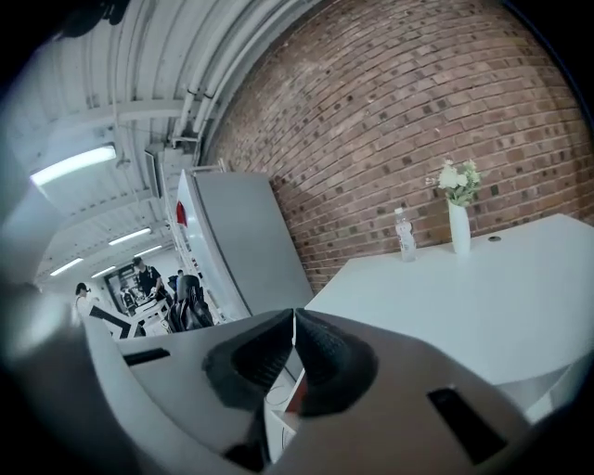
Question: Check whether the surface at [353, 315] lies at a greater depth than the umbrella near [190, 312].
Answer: Yes.

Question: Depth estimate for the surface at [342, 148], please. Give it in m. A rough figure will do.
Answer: Looks like 0.63 m.

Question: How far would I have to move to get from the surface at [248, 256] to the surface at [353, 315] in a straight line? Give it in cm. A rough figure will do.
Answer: Approximately 56 cm.

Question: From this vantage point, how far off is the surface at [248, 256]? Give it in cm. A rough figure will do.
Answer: Somewhere near 71 cm.

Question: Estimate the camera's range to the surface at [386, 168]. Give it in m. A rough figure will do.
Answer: Roughly 0.54 m.

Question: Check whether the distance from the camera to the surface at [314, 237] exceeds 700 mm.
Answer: Yes.

